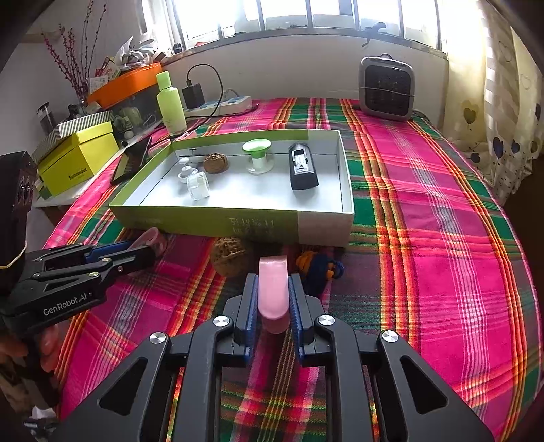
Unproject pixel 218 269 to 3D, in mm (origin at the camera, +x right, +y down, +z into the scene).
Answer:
(-35, 28, 138)

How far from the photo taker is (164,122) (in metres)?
0.381

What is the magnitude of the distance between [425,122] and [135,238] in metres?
0.583

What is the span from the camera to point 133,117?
48.3 centimetres

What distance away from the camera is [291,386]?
9.4 centimetres

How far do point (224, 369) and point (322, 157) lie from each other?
9.35 inches

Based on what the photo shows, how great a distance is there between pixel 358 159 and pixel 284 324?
0.212m

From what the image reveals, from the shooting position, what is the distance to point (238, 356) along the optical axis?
0.213ft

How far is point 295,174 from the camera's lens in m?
0.192

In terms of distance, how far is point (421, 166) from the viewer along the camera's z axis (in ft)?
0.706

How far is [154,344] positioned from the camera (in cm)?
6.0

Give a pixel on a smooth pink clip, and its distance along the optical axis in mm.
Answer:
(273,296), 111 mm

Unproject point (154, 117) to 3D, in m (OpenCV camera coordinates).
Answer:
(-0.391, -0.376, 0.555)

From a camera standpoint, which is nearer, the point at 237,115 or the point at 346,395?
the point at 346,395

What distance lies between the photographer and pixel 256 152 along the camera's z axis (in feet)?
0.696

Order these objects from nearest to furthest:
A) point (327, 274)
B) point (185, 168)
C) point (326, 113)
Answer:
1. point (327, 274)
2. point (185, 168)
3. point (326, 113)

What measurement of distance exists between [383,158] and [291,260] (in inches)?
7.46

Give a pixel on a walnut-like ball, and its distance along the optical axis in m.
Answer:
[231, 258], 0.134 m

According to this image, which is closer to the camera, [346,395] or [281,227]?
[346,395]
